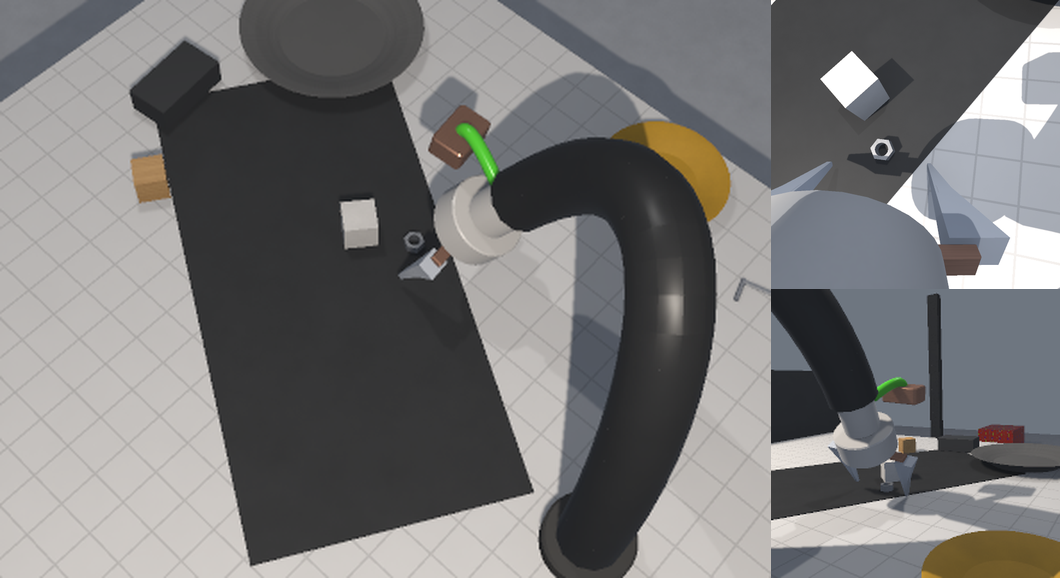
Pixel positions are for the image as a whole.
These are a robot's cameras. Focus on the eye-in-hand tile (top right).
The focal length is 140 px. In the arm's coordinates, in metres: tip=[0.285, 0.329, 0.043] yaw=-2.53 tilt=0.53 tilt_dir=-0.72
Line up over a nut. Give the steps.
Nut: pixel (876, 148)
Spot straight below the gripper: (882, 164)
Gap right in the picture: about -0.005 m
Gap up in the picture: about 0.016 m
Picture right, in the arm's axes = (cos(yaw), sin(yaw)) = (cos(-2.53), sin(-2.53)) = (-0.819, -0.574)
Picture up, in the arm's axes = (-sin(yaw), cos(yaw)) = (0.574, -0.819)
Move = gap right * picture right + gap up * picture up = -0.005 * (-0.819, -0.574) + 0.016 * (0.574, -0.819) = (0.013, -0.010) m
Target = tip + move = (0.285, 0.329) + (0.013, -0.010) = (0.298, 0.319) m
Length of the move = sqrt(0.013^2 + (-0.010)^2) = 0.016 m
Lined up before moving (within 0.02 m)? 0.016 < 0.02, so yes
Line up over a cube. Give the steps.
Cube: pixel (855, 86)
Spot straight below the gripper: (882, 164)
Gap right in the picture: about -0.014 m
Gap up in the picture: about 0.064 m
Picture right, in the arm's axes = (cos(yaw), sin(yaw)) = (cos(-2.53), sin(-2.53)) = (-0.819, -0.574)
Picture up, in the arm's axes = (-sin(yaw), cos(yaw)) = (0.574, -0.819)
Move = gap right * picture right + gap up * picture up = -0.014 * (-0.819, -0.574) + 0.064 * (0.574, -0.819) = (0.048, -0.044) m
Target = tip + move = (0.285, 0.329) + (0.048, -0.044) = (0.333, 0.285) m
Length of the move = sqrt(0.048^2 + (-0.044)^2) = 0.065 m
Lined up before moving (within 0.02 m)? 0.065 >= 0.02, so no
